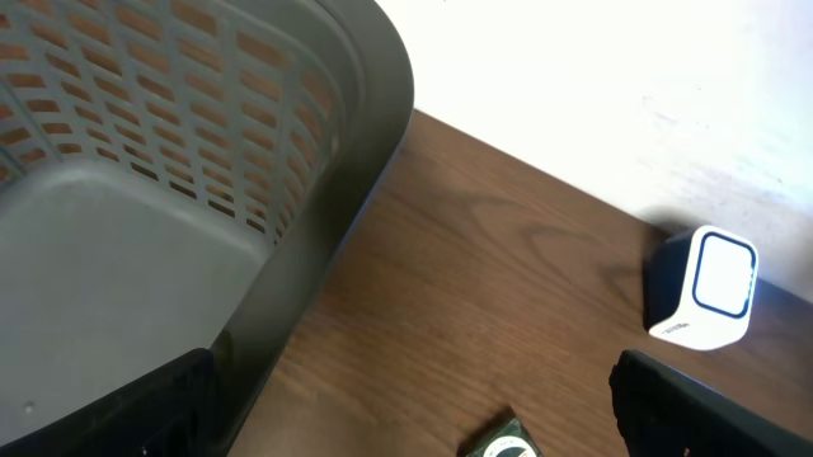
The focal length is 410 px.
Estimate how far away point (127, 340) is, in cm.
33.3
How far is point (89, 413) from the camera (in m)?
0.066
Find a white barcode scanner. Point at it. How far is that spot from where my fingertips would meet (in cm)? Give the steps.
Where the fingertips would meet: at (405, 375), depth ≈ 9.5 cm
White barcode scanner: at (701, 272), depth ≈ 43.9 cm
Forward = object depth - fingertip depth = 43.9 - 9.5 = 34.4 cm
Right of the fingertips ≈ 31.5 cm
Down from the fingertips ≈ 1.3 cm
Distance = sqrt(forward^2 + right^2 + down^2) = sqrt(34.4^2 + 31.5^2 + 1.3^2) = 46.7 cm
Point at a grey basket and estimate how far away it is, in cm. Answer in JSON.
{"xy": [187, 105], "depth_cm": 25.3}
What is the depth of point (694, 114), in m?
0.405
